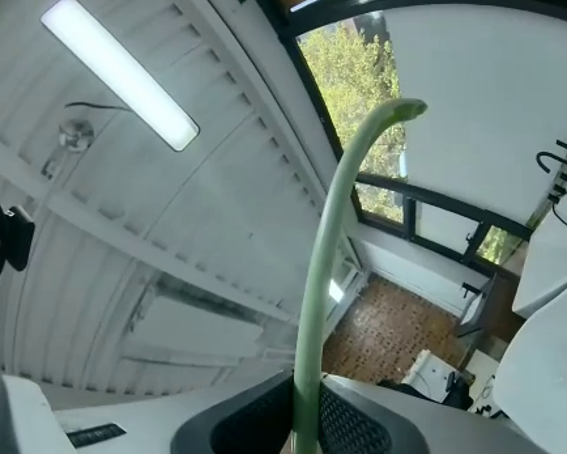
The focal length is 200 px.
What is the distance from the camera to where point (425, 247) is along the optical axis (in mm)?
4007

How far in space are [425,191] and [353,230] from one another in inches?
105.12

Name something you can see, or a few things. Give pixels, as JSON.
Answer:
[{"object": "handle", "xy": [324, 276]}]

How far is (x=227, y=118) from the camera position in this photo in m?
2.96

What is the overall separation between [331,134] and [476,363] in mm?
6333

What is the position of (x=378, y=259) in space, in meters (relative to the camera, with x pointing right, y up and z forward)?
(2.862, -0.921, 5.528)

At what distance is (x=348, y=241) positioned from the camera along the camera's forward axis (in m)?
5.80

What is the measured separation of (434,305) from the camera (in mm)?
4885

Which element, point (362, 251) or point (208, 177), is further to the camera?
point (362, 251)

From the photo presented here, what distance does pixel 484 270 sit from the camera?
2836 millimetres

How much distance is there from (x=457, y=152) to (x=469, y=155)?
161mm

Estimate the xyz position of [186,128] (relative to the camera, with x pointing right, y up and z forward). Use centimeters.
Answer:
(-90.9, 93.8, 176.0)

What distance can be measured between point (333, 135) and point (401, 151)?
1.31 meters

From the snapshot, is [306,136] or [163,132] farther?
[306,136]

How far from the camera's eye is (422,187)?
3026 mm

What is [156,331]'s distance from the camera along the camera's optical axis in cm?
234.2

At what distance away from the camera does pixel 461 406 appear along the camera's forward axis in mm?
1213

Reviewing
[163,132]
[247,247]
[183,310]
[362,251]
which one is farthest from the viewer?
[362,251]
